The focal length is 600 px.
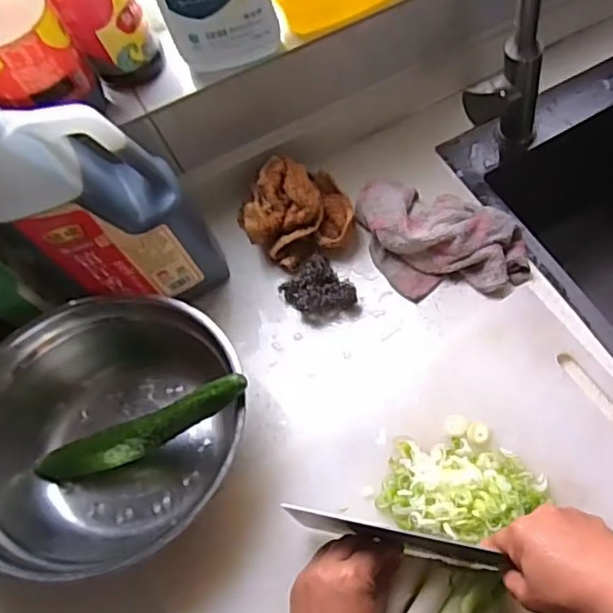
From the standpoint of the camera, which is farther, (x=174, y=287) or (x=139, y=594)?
(x=174, y=287)

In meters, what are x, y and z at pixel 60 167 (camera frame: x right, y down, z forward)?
(-0.186, -0.111, 0.571)

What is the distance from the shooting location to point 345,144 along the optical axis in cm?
79.0

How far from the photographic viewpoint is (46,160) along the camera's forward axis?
1.854 ft

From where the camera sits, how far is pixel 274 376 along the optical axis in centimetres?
67.0

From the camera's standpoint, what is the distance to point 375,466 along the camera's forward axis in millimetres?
578

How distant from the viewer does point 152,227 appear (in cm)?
63.5

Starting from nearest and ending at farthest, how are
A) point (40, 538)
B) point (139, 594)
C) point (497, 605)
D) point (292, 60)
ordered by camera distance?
1. point (497, 605)
2. point (139, 594)
3. point (40, 538)
4. point (292, 60)

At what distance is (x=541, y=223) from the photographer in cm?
107.1

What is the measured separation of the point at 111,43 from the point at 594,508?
0.64m

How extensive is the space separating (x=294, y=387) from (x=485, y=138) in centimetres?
40.5

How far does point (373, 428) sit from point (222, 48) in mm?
416

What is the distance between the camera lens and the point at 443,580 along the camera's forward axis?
19.11 inches

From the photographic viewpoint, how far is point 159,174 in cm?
62.8

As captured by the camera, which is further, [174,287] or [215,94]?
[215,94]

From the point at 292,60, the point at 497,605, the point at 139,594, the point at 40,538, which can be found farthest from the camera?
the point at 292,60

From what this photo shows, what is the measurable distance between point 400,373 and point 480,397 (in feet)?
0.29

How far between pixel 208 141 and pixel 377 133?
0.793ft

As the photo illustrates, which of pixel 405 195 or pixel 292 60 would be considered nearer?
pixel 405 195

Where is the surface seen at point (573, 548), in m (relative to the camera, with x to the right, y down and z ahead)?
(0.183, 0.166, 0.372)

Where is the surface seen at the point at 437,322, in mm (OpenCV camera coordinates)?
(151, 19, 652)

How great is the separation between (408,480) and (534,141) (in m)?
0.48

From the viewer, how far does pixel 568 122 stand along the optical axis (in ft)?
2.46
